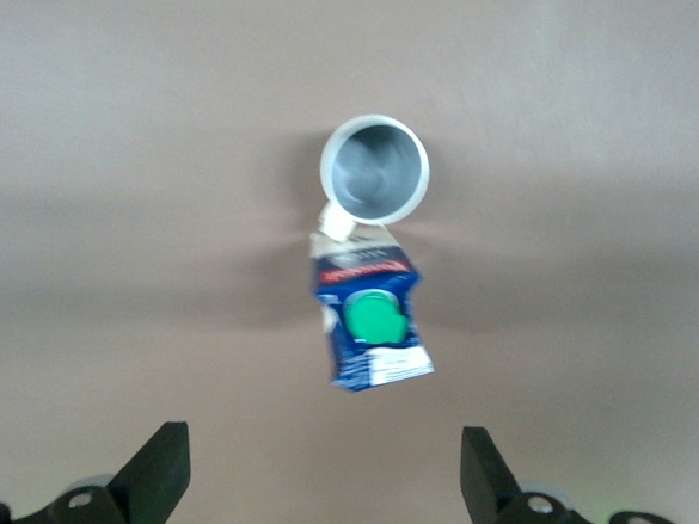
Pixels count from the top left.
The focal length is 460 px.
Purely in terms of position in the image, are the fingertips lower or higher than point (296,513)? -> higher
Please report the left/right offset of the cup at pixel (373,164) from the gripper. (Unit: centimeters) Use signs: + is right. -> +2.8
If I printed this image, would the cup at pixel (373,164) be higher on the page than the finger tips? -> yes
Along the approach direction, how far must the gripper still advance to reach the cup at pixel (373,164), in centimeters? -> 29.8
